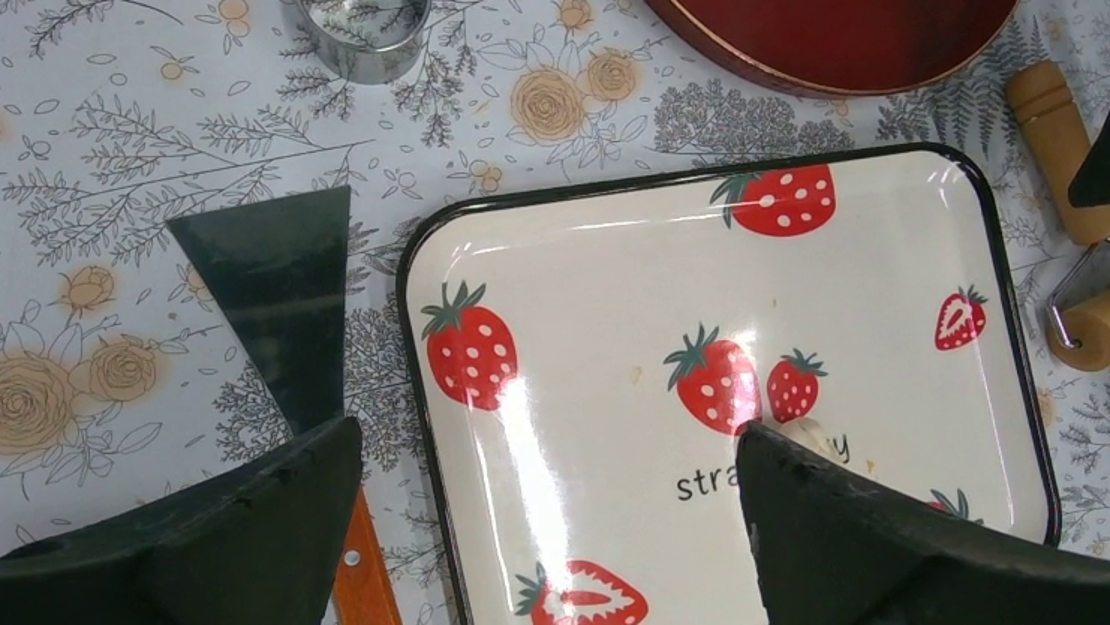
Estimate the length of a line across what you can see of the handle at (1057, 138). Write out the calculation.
Actual span ≈ 11.4 cm
Edge pixels: (1026, 68), (1103, 238)
Span in pixels = √((1103 − 1026)² + (238 − 68)²) = 187 px
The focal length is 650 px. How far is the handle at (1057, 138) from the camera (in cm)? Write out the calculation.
Depth = focal length × actual span ÷ span in pixels = 650 × 11.4 ÷ 187 = 39.6 cm
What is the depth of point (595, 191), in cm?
33.1
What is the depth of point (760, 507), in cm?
12.9
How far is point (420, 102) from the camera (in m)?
0.32
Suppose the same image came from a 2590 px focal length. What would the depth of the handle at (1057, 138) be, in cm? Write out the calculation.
Depth = focal length × actual span ÷ span in pixels = 2590 × 11.4 ÷ 187 = 157.9 cm
